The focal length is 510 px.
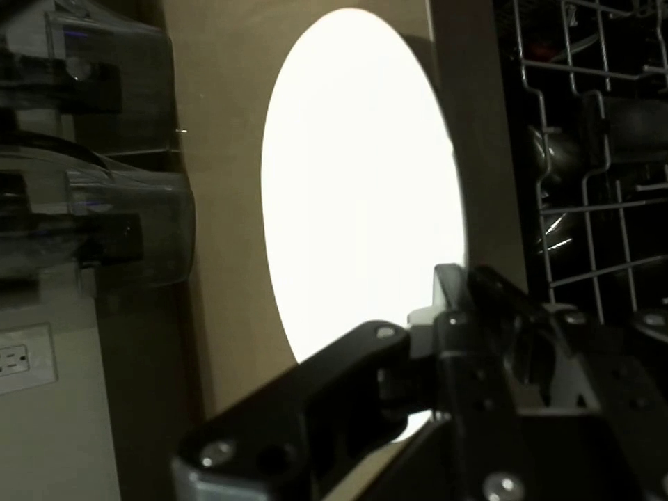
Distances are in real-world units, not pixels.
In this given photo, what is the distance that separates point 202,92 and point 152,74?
0.135 meters

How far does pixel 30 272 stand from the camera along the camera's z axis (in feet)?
1.949

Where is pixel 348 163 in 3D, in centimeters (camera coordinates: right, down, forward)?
(0.8, -4.5, 26.6)

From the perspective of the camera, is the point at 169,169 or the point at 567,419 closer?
the point at 567,419

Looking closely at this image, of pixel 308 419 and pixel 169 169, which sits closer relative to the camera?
pixel 308 419

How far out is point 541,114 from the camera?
0.362m

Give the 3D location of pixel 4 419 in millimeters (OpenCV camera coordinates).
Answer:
(-416, 215, 691)

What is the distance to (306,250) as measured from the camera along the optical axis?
0.307 meters

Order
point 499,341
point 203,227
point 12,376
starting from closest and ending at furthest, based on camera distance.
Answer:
1. point 499,341
2. point 203,227
3. point 12,376

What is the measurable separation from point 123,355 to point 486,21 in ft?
2.233

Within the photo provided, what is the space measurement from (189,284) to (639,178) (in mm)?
545

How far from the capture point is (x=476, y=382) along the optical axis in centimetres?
9.4

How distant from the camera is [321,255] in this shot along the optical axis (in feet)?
0.974

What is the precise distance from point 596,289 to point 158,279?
511mm

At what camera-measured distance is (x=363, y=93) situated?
240 millimetres

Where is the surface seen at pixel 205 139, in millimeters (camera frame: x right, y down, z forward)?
(-134, -118, 555)

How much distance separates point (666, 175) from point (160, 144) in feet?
1.921

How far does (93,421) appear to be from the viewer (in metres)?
0.735

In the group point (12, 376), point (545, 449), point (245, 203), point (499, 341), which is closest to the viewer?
point (545, 449)

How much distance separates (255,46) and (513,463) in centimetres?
38.5

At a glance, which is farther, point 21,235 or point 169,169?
point 169,169

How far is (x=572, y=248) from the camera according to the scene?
393mm

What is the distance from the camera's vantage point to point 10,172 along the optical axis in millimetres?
552
